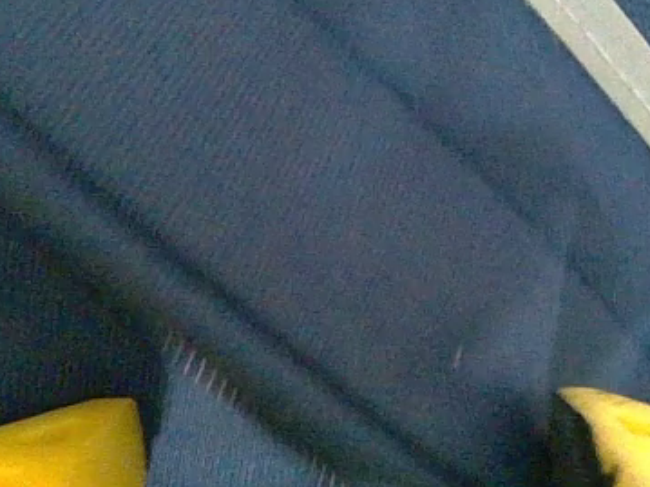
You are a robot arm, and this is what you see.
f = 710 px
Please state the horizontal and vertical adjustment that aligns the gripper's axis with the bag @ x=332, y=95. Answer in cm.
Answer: left: 0.2 / up: 3.9
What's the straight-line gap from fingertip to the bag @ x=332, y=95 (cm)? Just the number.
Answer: 4.4
